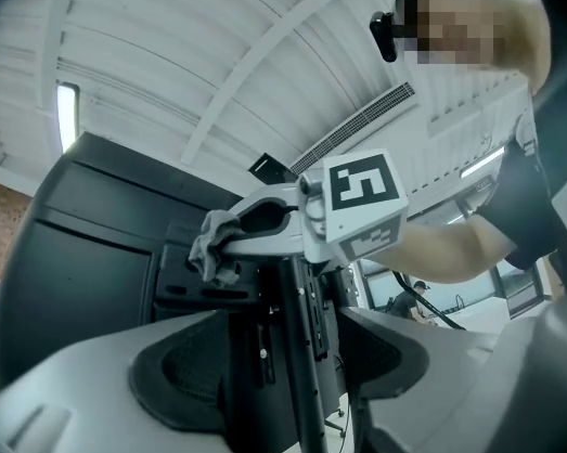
[request] For the pole near (303,370) and the cloth near (215,245), which is farther from the camera? Answer in a sentence.
[reply] In this photo, of the pole near (303,370) and the cloth near (215,245), the more distant one is the pole.
[request] Depth to the surface at (382,269), please. (in inches) Answer in a sentence.
[reply] As far as I can tell, the surface at (382,269) is 128.5 in from the camera.
[request] does the surface at (195,215) sit further than 9 in away from the lens
(yes/no)
[reply] yes
[request] Where along the depth axis is the surface at (368,108), counting from the camera? (in inches) Answer in a sentence.
[reply] The distance from the camera to the surface at (368,108) is 45.0 in.
[request] The pole near (303,370) and the cloth near (215,245): distance? (in inches) Answer in a sentence.
[reply] The real-world distance between the pole near (303,370) and the cloth near (215,245) is approximately 10.0 in.
